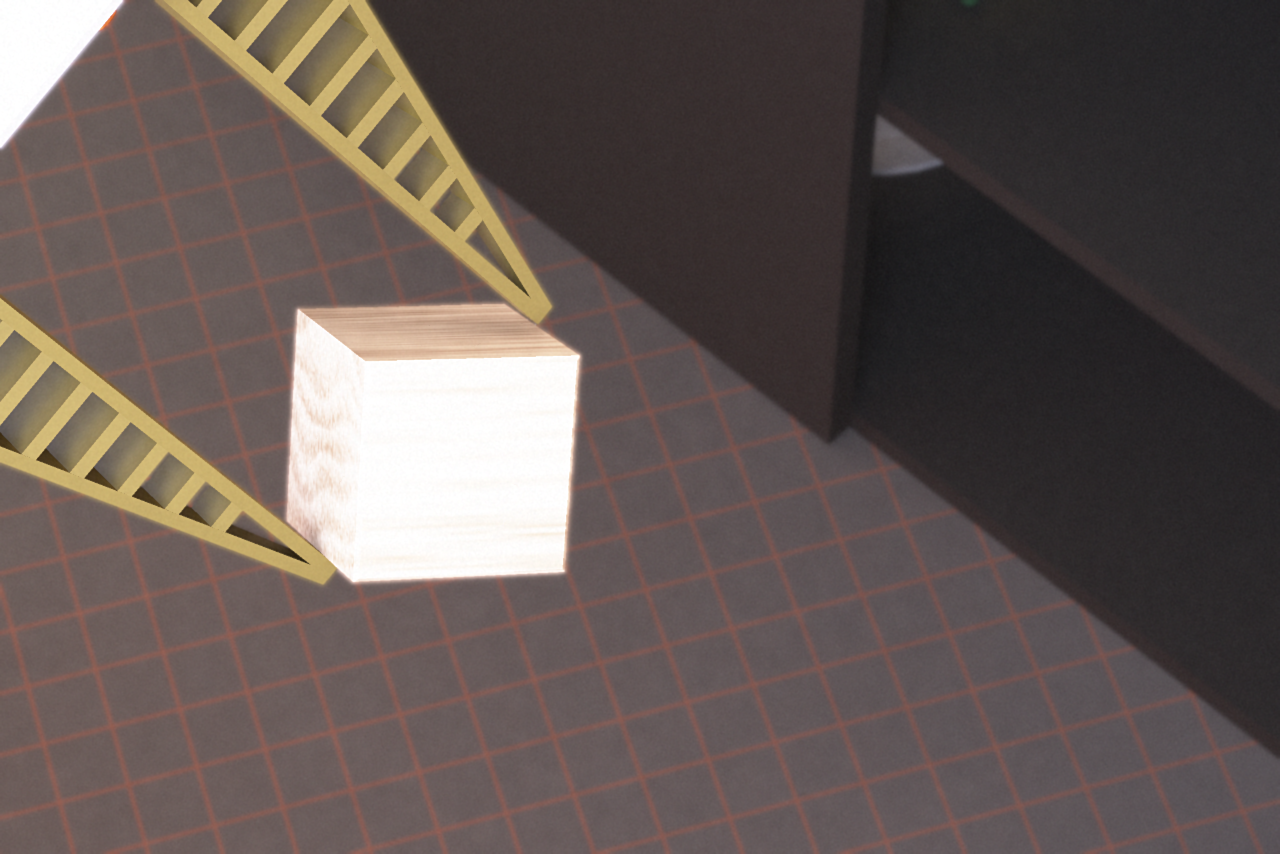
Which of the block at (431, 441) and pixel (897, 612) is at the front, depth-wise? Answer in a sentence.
From the camera's viewpoint, the closer of the block at (431, 441) and pixel (897, 612) is the block at (431, 441).
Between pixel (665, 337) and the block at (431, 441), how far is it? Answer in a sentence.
distance from the block at (431, 441) to pixel (665, 337) is roughly 1.31 m
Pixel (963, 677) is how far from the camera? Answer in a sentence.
The distance between the camera and pixel (963, 677) comes out to 1.94 m.
